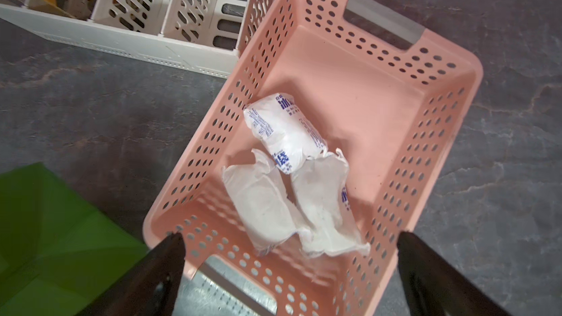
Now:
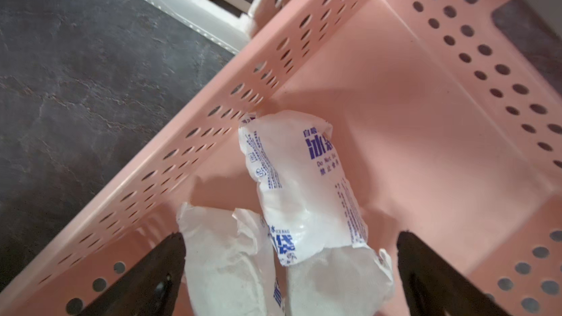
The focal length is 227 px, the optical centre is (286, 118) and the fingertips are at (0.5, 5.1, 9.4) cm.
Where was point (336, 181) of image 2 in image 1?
[299, 117]
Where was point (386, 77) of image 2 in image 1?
[316, 64]
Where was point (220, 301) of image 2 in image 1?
[257, 204]
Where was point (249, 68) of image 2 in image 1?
[240, 71]
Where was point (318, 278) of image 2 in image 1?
[308, 178]
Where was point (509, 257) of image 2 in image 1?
[411, 135]
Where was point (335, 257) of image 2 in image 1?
[315, 166]
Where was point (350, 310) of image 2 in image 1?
[328, 183]
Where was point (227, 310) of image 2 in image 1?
[261, 208]
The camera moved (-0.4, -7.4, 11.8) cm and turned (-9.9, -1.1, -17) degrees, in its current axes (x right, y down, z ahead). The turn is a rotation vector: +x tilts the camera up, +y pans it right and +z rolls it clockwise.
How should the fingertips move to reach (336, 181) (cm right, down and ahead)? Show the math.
Match in image 1: (299, 117)
Lens distortion: small
Corrected for the turn = (299, 117) rotated by (9.9, 1.1, 17) degrees = (309, 83)
Disparity in y = 83 - 181 = -98 px
Pixels from centre = 83 - 118 = -35 px
Depth = (focal length * move down - pixels from centre * move ahead) / disparity = (227 * (-7.4) - (-35) * 11.8) / (-98) = (-1679.8 - (-413)) / (-98) = -1266.8 / (-98) = 12.9 cm
Right of the camera: about 2.9 cm
Down from the camera: about 3.4 cm
Offset = (right, down, depth) - fingertips = (2.9, 3.4, 12.9) - (0.5, 5.1, 9.4) = (2.4, -1.7, 3.5) cm
Is that point where the fingertips would close? no
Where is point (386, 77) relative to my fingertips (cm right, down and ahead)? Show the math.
Match in image 1: (316, 64)
Lens distortion: small, but non-square pixels can throw off triangulation
Estimated depth: about 17.3 cm
Right of the camera: about 7.6 cm
Down from the camera: about -2.9 cm
Offset = (right, down, depth) - fingertips = (7.6, -2.9, 17.3) - (0.5, 5.1, 9.4) = (7.1, -8.0, 7.9) cm
Is that point where the fingertips would close? no
